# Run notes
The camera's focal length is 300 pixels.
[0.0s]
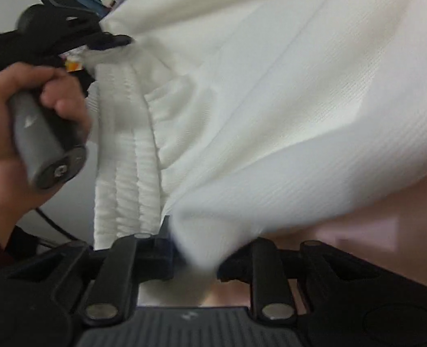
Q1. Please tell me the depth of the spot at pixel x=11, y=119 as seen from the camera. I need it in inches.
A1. 7

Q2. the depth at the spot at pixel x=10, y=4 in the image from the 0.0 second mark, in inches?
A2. 43

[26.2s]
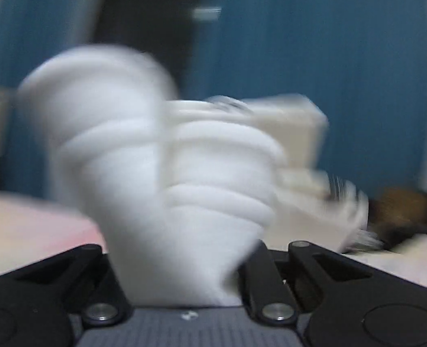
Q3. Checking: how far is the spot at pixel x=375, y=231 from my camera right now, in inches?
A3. 59

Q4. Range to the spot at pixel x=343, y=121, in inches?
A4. 68

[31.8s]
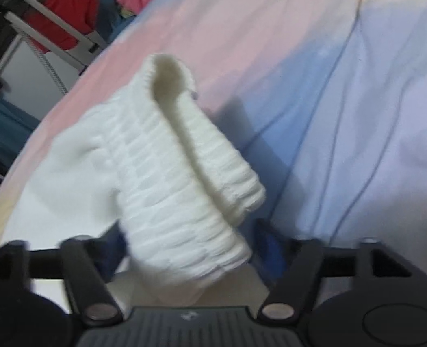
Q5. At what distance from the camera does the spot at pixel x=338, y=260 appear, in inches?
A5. 3

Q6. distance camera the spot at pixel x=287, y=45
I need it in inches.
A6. 10

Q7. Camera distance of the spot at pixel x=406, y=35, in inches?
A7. 7

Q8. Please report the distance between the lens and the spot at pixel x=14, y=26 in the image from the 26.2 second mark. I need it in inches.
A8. 60

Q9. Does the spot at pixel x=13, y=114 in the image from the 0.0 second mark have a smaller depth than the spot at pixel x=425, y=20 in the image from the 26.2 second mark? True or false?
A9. True.

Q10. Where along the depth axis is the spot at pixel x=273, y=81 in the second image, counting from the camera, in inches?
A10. 66

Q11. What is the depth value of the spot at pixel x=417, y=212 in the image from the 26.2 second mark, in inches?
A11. 57

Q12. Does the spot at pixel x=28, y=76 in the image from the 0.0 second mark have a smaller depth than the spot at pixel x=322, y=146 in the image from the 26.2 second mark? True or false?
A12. True.

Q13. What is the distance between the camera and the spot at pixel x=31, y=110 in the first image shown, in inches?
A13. 7

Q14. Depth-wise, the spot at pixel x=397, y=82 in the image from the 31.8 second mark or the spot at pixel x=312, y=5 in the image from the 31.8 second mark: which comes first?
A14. spot at pixel x=397, y=82 in the image from the 31.8 second mark

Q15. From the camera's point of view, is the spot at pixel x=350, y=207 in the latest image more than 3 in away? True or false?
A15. True.

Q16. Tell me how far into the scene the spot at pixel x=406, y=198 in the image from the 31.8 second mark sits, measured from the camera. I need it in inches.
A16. 6

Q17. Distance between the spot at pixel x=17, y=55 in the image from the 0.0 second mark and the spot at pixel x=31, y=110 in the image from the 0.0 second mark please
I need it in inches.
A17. 3

